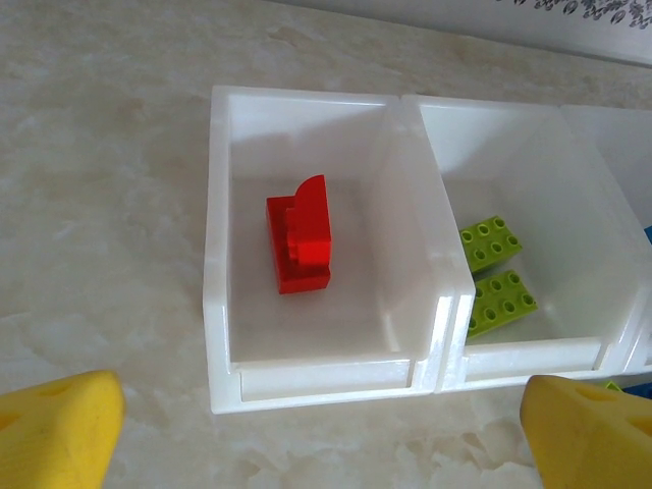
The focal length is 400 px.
Question: Suppose a toss meant for the red lego seen at (297, 218) hit the lime green lego seen at (490, 243) instead. Did it go wide to the left or right of the target, as seen by the camera?
Answer: right

Question: If the picture were rotated 90 degrees clockwise, would the red lego seen at (297, 218) appear below or above the lime green lego seen at (490, 243)?
Answer: above

